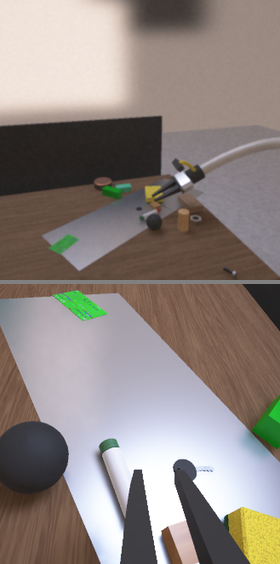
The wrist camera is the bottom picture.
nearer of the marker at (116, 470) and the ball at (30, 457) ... ball
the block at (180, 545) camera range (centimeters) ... 18.8
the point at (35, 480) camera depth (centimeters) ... 16.2
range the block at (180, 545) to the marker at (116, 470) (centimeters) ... 7.6
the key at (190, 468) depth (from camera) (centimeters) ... 25.0
